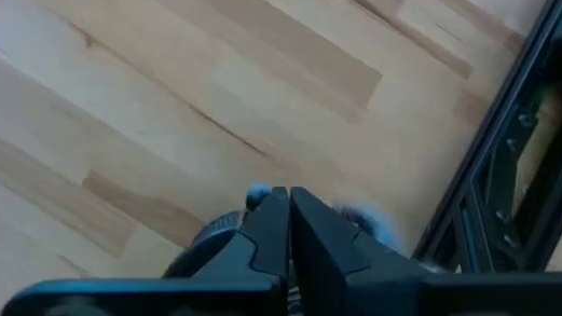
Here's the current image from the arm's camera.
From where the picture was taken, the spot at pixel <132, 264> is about 23.0cm away.
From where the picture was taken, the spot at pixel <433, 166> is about 26.0cm away.
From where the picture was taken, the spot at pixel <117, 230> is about 22.9cm away.
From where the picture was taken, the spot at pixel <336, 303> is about 6.8cm away.
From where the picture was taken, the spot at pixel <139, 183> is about 23.2cm away.
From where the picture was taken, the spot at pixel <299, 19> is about 25.1cm away.
